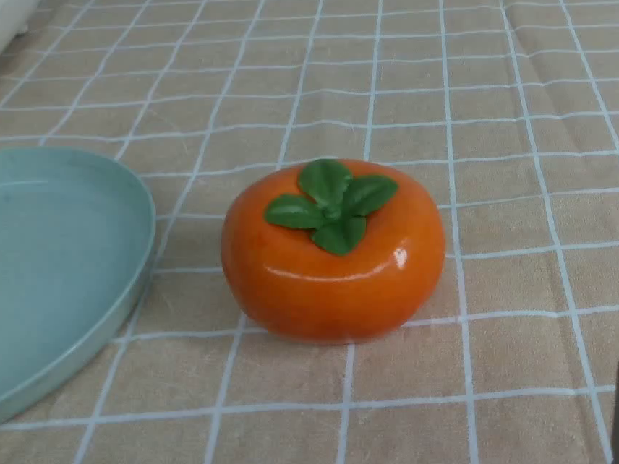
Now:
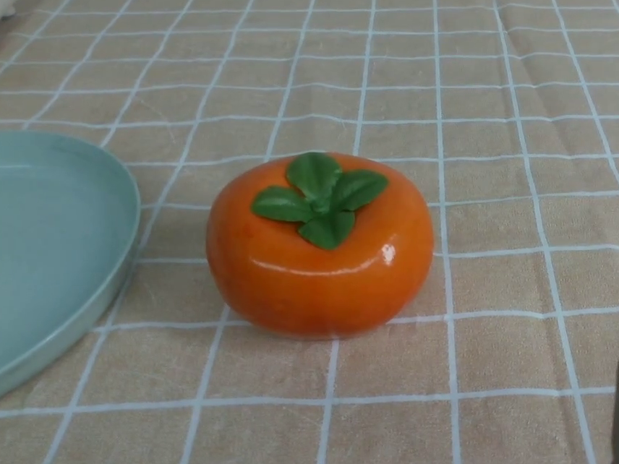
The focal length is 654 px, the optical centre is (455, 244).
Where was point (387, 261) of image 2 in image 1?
[399, 265]
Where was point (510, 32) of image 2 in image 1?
[516, 31]
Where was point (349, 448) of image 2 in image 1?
[367, 452]
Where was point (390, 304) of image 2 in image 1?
[404, 308]
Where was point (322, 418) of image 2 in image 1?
[340, 422]
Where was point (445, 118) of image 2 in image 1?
[454, 120]
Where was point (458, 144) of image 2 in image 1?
[467, 144]
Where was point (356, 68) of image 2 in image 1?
[364, 72]
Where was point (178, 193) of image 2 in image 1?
[192, 203]
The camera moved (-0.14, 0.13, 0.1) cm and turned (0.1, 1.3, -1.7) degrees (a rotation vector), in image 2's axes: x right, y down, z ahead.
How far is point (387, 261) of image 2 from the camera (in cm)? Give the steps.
Match in image 1: (399, 265)
Lens distortion: small
With the camera's turn undone = (399, 265) rotated by (-0.1, -1.3, 1.7) degrees = (383, 264)
Parallax in x = 383 - 387 = -4 px, too small to triangulate
Depth ≈ 24.3 cm
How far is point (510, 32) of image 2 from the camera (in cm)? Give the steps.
Match in image 1: (516, 31)
Lens distortion: small
With the camera's turn undone = (516, 31) rotated by (-0.1, -1.3, 1.7) degrees = (507, 34)
Parallax in x = 507 - 510 = -3 px, too small to triangulate
Depth ≈ 48.2 cm
